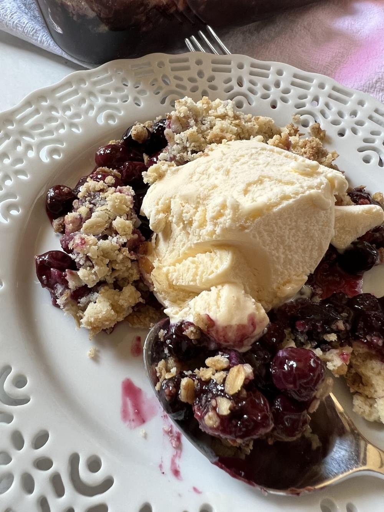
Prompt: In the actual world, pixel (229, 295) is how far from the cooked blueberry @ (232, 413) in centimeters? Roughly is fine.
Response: Just about 3 cm.

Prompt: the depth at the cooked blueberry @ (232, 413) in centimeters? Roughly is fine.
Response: 14 cm.

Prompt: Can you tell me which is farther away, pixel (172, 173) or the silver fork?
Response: My answer is the silver fork.

